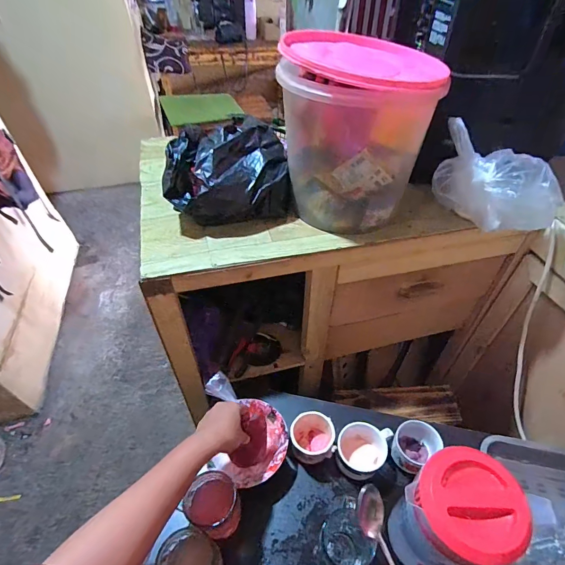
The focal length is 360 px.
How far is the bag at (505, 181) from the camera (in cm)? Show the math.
Edge pixels: (442, 161), (555, 218)
Actual span ~ 21.9 cm
Span in the image = sqrt((555 - 442)**2 + (218 - 161)**2) = 127 px
Depth = focal length * actual span / span in the image = 360 * 21.9 / 127 = 62.1 cm
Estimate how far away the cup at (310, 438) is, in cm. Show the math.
Edge pixels: (312, 411), (312, 464)
Actual span ~ 9.8 cm
Span in the image = 464 - 411 = 53 px
Depth = focal length * actual span / span in the image = 360 * 9.8 / 53 = 66.6 cm
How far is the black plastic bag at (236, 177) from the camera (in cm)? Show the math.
Edge pixels: (161, 179), (290, 179)
Actual span ~ 22.9 cm
Span in the image = 290 - 161 = 129 px
Depth = focal length * actual span / span in the image = 360 * 22.9 / 129 = 63.9 cm
